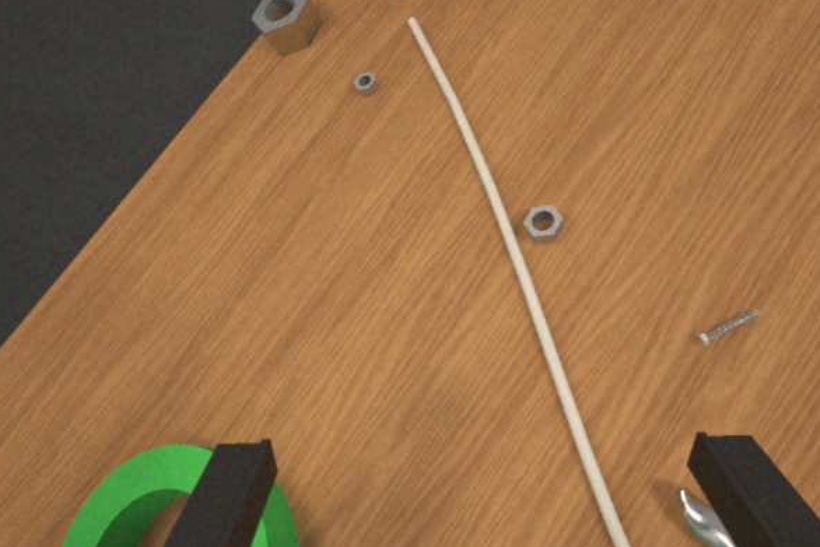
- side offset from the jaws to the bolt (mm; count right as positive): 109
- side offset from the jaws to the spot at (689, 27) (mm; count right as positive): 124
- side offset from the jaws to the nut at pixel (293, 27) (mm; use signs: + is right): -102
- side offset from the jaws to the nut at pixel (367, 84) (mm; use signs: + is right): -50
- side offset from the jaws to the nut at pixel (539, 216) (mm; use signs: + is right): 42
